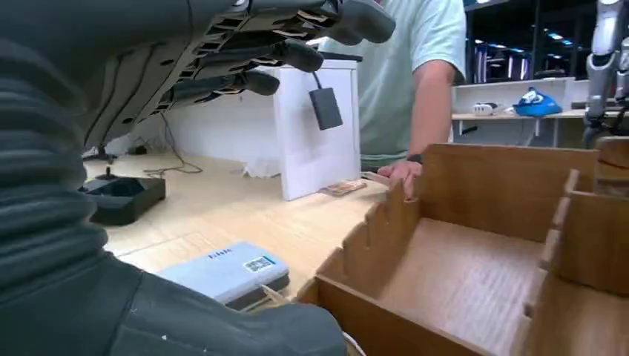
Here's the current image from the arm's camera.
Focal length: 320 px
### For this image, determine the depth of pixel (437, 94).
72.1 cm

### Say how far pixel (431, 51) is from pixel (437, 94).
12.0 cm

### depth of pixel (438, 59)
74.8 cm

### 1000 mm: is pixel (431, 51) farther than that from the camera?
no

